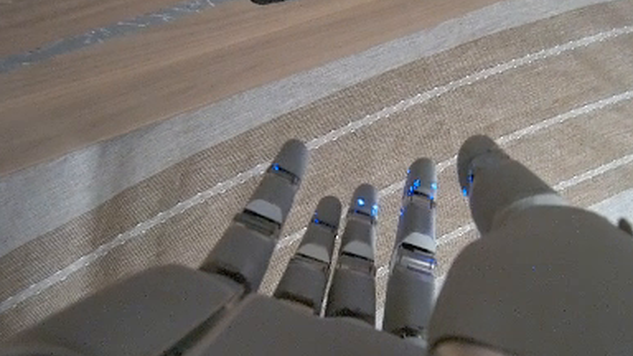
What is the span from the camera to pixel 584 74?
1.989ft

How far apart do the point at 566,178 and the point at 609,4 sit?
0.307 m

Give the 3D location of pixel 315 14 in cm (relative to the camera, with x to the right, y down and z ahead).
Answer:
(0.5, -15.6, 41.9)

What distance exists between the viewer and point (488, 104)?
0.599m

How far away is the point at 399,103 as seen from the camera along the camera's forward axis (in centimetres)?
59.7

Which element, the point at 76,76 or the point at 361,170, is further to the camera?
the point at 361,170

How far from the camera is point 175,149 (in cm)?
59.4

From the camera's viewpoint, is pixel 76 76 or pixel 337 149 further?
pixel 337 149

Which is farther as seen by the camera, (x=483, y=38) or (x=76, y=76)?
(x=483, y=38)

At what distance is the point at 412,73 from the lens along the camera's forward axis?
1.964 ft

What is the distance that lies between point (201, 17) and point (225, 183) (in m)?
0.274

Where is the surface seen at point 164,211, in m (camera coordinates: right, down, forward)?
(-0.210, 0.050, 0.592)

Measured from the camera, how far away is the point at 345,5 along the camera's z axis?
1.387 ft

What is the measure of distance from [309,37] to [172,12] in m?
0.179

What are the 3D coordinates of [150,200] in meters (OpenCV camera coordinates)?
(-0.227, 0.034, 0.592)

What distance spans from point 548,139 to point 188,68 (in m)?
0.562

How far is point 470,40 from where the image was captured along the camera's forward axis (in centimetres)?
60.2

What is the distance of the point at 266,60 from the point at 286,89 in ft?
0.319

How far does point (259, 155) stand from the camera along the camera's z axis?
0.593m

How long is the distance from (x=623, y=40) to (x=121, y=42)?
779 millimetres

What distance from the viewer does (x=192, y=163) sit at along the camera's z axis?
1.946ft
